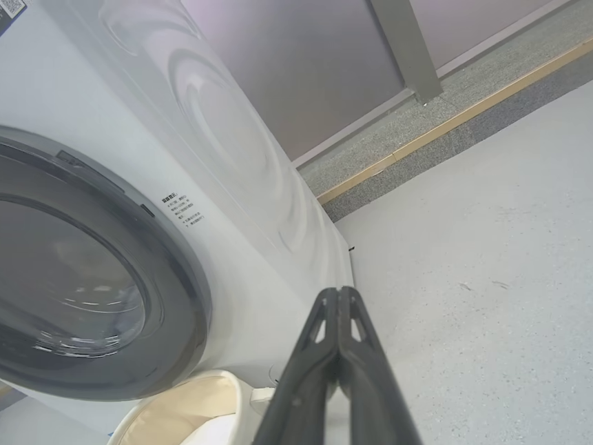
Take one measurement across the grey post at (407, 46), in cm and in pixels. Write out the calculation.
Physical size ≈ 11.1 cm
Endpoints: (392, 54), (424, 39)
Apparent size = √((424 − 392)² + (54 − 39)²) = 35 px
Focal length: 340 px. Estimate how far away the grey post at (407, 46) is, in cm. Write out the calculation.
Depth = focal length × physical size / apparent size = 340 × 11.1 / 35 = 107.8 cm
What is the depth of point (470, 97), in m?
1.042
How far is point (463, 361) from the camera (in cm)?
56.5
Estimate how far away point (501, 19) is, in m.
1.153
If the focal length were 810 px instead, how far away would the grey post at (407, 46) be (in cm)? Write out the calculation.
Depth = focal length × physical size / apparent size = 810 × 11.1 / 35 = 256.9 cm
